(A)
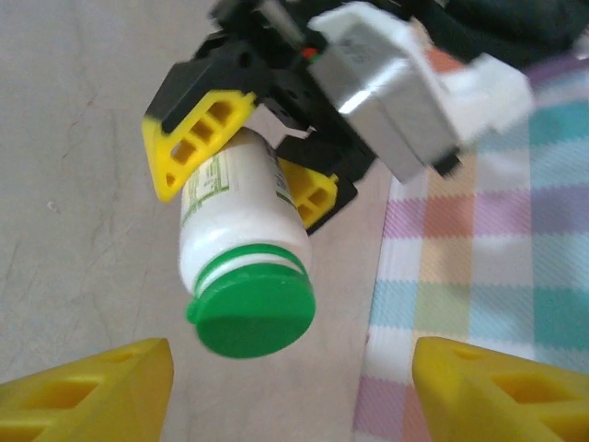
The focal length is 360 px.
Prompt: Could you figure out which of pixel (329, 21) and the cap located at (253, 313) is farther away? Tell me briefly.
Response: Pixel (329, 21), I'd say.

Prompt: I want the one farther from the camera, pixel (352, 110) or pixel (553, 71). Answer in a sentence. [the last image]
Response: Pixel (553, 71) is the more distant one.

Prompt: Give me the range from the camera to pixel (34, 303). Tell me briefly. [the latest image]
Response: Estimated at 252 mm.

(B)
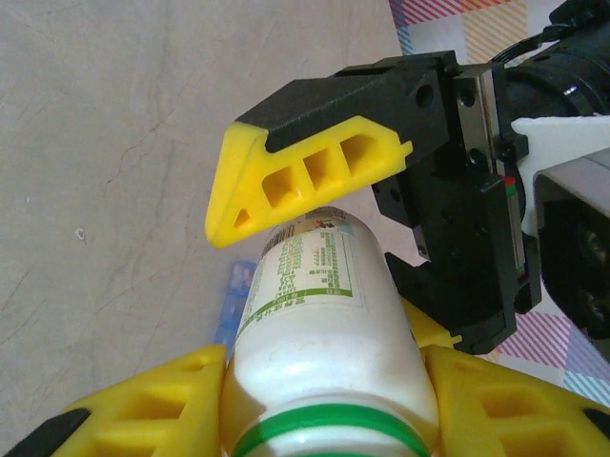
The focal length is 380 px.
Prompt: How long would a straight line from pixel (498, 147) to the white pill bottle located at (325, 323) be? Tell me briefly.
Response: Around 81 mm, point to point.

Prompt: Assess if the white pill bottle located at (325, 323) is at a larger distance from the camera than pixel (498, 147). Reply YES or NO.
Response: NO

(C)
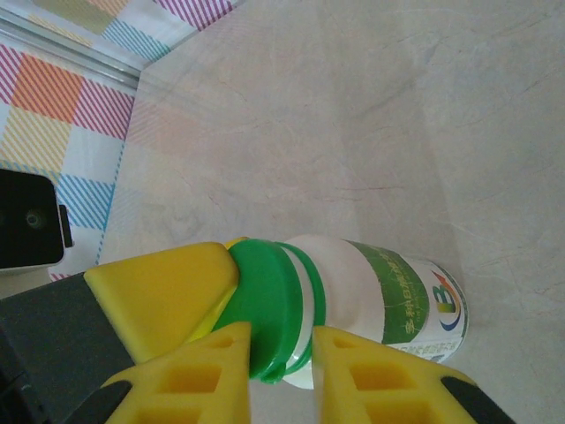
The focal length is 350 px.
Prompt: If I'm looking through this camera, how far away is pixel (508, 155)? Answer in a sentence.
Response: The depth is 152 mm.

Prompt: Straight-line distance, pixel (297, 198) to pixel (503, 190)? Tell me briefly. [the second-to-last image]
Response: Around 66 mm, point to point.

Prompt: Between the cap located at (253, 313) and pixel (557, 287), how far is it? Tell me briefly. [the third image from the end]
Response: About 586 mm, straight-line.

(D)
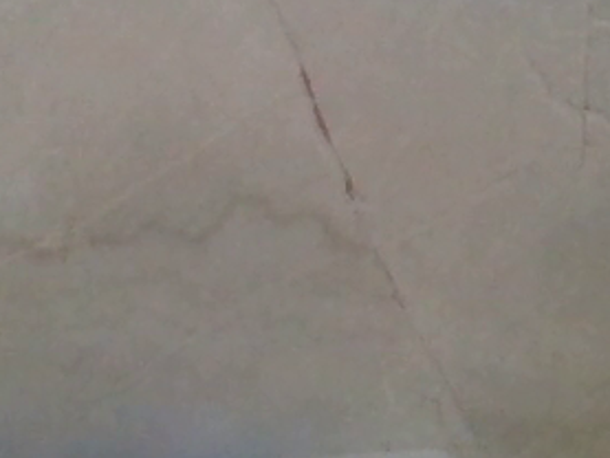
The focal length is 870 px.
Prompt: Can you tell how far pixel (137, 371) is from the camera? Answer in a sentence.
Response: I'd estimate 116 mm.

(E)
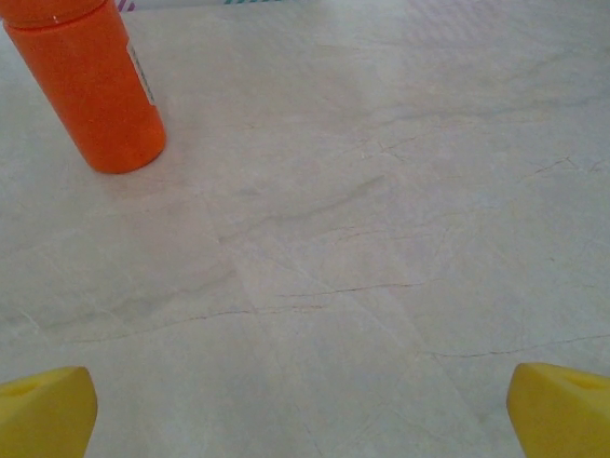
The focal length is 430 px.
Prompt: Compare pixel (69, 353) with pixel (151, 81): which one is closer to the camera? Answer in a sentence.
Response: The nearer one is pixel (69, 353).

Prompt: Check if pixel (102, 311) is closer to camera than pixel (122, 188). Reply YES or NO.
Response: YES

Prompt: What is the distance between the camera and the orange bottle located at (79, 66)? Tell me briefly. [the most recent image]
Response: Approximately 202 mm.

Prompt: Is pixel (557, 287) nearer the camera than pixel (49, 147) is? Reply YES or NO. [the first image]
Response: NO

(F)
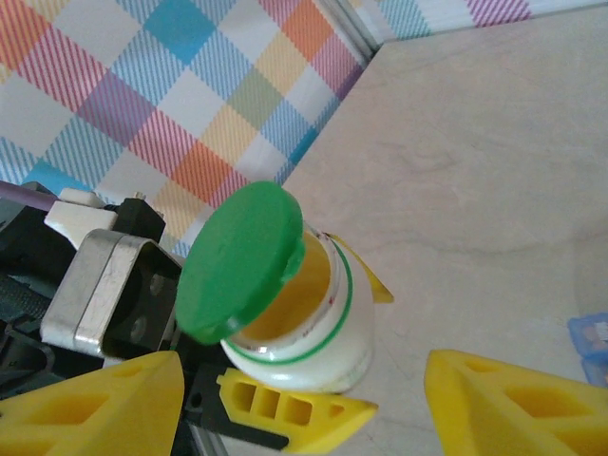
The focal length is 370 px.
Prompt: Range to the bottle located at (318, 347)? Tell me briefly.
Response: 100 mm, roughly.

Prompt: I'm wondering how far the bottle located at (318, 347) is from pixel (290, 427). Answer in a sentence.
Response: I get 64 mm.

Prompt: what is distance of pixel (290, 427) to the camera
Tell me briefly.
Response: Somewhere near 144 mm.

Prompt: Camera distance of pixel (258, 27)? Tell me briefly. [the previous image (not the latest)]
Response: 364 mm.

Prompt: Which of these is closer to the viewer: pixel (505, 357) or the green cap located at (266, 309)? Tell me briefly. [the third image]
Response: The green cap located at (266, 309).

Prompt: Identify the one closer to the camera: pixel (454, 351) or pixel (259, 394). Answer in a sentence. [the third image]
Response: Pixel (454, 351) sits closer.

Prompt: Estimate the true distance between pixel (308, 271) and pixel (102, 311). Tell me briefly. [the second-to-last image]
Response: 97 mm or so.

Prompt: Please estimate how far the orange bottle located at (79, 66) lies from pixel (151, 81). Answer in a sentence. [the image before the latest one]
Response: It comes to 124 mm.

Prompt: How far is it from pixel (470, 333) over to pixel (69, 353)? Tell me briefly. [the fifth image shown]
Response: Just about 170 mm.

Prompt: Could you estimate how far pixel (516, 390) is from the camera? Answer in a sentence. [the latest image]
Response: Its depth is about 69 mm.

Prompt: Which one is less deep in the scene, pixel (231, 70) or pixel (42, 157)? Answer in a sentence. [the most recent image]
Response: That would be pixel (42, 157).

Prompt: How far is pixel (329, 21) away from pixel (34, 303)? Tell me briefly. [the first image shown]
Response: About 262 mm apart.

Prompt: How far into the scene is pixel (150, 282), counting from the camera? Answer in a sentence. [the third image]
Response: Its depth is about 93 mm.

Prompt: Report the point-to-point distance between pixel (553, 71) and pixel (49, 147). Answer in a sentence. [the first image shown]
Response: It comes to 824 mm.

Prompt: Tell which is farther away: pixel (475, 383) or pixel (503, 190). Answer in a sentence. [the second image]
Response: That would be pixel (503, 190).

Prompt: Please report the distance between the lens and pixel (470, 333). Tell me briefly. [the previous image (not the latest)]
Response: Looks like 173 mm.

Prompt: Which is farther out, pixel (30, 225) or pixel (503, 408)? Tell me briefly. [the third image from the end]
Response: Probably pixel (30, 225).

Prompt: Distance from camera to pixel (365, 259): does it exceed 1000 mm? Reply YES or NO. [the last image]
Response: NO

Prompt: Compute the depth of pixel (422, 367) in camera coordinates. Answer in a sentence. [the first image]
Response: It's roughly 89 mm from the lens.

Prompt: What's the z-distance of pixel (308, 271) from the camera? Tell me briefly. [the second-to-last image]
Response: Depth: 199 mm.

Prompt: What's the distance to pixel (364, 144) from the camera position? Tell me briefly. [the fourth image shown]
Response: Looks like 105 mm.

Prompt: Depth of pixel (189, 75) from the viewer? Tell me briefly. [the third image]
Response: Around 436 mm.

